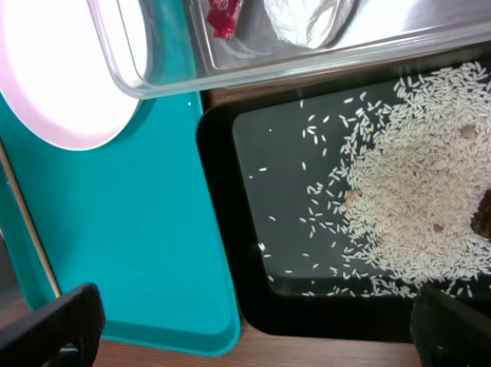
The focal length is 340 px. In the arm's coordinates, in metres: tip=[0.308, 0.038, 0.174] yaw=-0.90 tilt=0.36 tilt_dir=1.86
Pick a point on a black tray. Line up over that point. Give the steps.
Black tray: pixel (250, 140)
Spot straight below the gripper: (337, 158)
Error right in the picture ≈ -0.069 m
Error up in the picture ≈ 0.009 m
Picture right, in the arm's axes = (cos(yaw), sin(yaw)) = (cos(-0.90), sin(-0.90)) = (0.622, -0.783)
Picture up, in the arm's axes = (-sin(yaw), cos(yaw)) = (0.783, 0.622)
Move = error right × picture right + error up × picture up = -0.069 × (0.622, -0.783) + 0.009 × (0.783, 0.622) = (-0.036, 0.060) m
New position = tip + move = (0.308, 0.038) + (-0.036, 0.060) = (0.272, 0.098) m
Length of the move = √((-0.036)² + 0.060²) = 0.070 m
Lined up before moving (within 0.02 m)? 0.070 ≥ 0.02, so no
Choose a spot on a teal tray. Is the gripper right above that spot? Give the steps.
Teal tray: pixel (118, 201)
Spot straight below the gripper: (337, 158)
Error right in the picture ≈ -0.213 m
Error up in the picture ≈ -0.064 m
Picture right, in the arm's axes = (cos(yaw), sin(yaw)) = (cos(-0.90), sin(-0.90)) = (0.622, -0.783)
Picture up, in the arm's axes = (-sin(yaw), cos(yaw)) = (0.783, 0.622)
Move = error right × picture right + error up × picture up = -0.213 × (0.622, -0.783) + (-0.064) × (0.783, 0.622) = (-0.183, 0.127) m
New position = tip + move = (0.308, 0.038) + (-0.183, 0.127) = (0.125, 0.165) m
Length of the move = √((-0.183)² + 0.127²) = 0.223 m
Lined up (within 0.02 m)? 0.223 ≥ 0.02, so no
